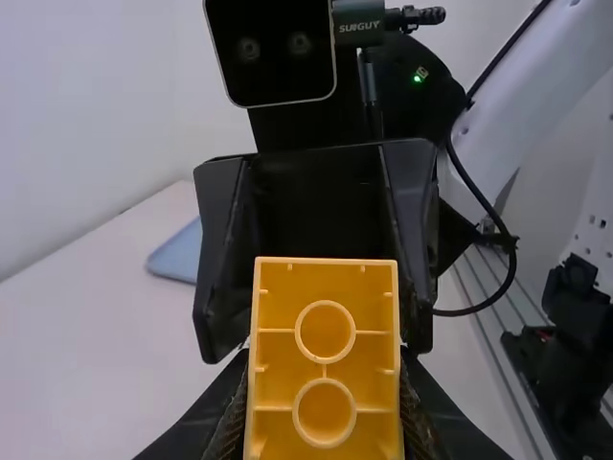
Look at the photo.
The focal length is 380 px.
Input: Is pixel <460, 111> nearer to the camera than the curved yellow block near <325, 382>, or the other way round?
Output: the curved yellow block near <325, 382>
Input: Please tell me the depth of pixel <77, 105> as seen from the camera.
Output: 23.5 inches
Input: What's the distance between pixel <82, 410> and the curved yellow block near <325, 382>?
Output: 14.9 inches
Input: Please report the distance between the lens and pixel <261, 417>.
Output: 3.0 inches
